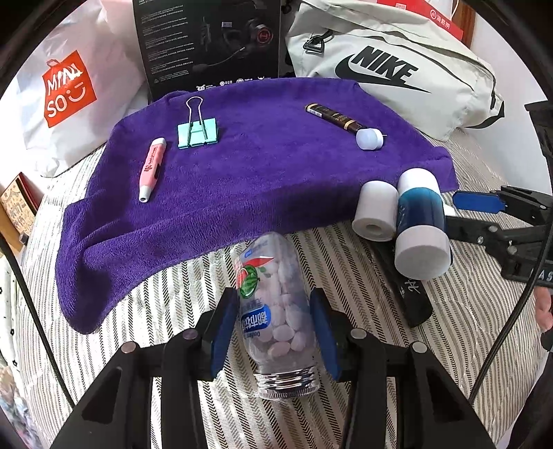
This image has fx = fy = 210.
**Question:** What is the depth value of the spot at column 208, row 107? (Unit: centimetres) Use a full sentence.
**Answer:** Measured from the camera, the spot at column 208, row 107 is 22 centimeters away.

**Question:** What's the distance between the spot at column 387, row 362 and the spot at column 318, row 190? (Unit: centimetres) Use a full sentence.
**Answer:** The distance from the spot at column 387, row 362 to the spot at column 318, row 190 is 10 centimeters.

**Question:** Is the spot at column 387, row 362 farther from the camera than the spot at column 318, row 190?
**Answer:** no

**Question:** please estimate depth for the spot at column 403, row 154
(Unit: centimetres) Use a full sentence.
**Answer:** Relative to the camera, the spot at column 403, row 154 sits at a depth of 19 centimeters.

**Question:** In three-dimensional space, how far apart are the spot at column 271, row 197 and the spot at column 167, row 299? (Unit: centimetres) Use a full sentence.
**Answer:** The spot at column 271, row 197 and the spot at column 167, row 299 are 9 centimeters apart.

